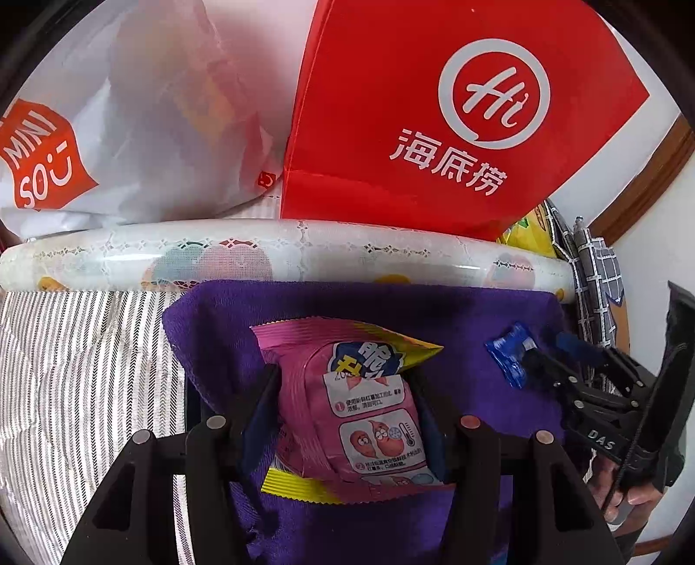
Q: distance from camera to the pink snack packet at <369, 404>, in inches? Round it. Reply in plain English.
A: It's 3 inches away.
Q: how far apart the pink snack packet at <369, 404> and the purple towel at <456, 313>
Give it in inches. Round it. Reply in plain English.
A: It's about 5 inches.
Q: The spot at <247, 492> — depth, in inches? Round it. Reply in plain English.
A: 4 inches.
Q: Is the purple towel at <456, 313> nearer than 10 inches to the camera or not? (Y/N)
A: Y
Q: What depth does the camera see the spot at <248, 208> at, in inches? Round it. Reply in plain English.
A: 8 inches or so.
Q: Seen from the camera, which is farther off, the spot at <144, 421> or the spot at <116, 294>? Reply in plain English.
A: The spot at <116, 294> is farther.
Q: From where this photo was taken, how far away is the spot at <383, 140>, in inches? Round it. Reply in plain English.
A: Looks like 6 inches.
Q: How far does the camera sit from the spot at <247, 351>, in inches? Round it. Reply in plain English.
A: Around 5 inches.
